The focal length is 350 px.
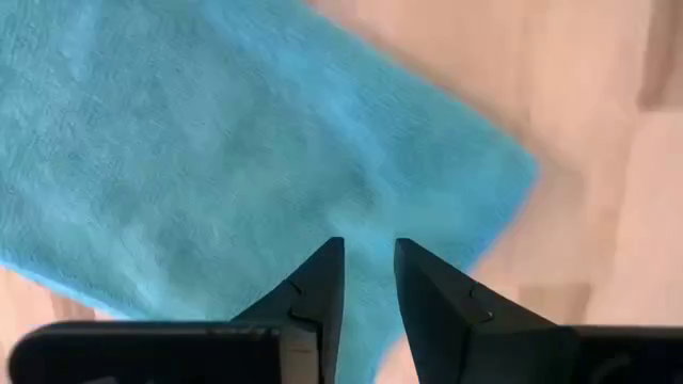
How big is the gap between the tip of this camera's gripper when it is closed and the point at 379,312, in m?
0.047

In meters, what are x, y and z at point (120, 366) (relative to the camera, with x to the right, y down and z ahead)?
(-0.023, 0.017, 0.034)

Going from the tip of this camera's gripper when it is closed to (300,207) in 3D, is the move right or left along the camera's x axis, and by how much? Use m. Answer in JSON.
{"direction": "left", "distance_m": 0.027}

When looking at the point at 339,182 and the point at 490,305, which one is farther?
the point at 339,182

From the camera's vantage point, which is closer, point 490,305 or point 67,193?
point 490,305

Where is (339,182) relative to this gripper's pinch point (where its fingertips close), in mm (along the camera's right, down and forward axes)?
(-12, -24, 23)

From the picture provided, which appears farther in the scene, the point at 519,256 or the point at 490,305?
the point at 519,256

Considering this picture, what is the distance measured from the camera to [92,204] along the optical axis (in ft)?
0.425

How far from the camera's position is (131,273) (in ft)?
0.445

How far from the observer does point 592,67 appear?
0.416 ft

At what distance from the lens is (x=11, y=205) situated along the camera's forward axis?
0.416 ft

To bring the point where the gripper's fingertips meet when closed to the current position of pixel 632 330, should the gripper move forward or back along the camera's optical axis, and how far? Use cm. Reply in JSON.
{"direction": "back", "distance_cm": 7.3}

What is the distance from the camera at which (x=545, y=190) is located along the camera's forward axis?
138mm

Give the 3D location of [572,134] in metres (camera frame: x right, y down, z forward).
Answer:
(0.089, -0.023, 0.133)

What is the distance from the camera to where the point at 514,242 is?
0.143m

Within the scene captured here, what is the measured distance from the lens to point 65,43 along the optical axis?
11.7cm

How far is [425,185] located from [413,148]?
0.015m

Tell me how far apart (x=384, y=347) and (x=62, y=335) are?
0.136 meters

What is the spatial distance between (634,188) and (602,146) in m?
0.024

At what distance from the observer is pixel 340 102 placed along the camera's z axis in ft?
0.414

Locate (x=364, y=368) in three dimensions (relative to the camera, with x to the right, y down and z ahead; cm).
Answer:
(0.9, 7.7, 15.2)

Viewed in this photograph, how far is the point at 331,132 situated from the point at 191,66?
5.4 cm

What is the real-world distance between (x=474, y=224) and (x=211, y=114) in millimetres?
110

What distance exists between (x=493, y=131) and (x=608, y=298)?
0.094 m

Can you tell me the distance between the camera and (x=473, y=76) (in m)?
0.128
